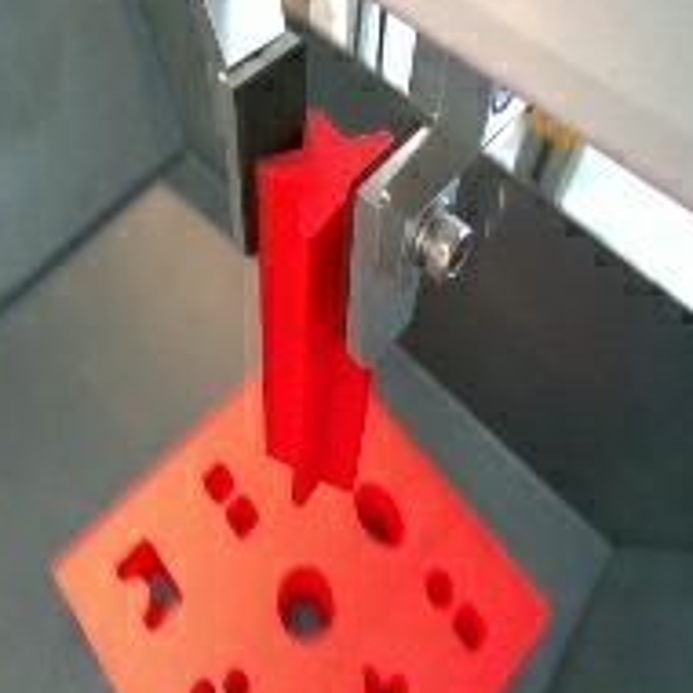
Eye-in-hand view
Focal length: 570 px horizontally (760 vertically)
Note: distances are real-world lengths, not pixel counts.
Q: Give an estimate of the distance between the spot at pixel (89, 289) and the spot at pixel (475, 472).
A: 0.362 m.
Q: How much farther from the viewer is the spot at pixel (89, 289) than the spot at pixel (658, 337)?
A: 0.159 m.
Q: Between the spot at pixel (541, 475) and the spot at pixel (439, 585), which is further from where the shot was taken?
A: The spot at pixel (541, 475).
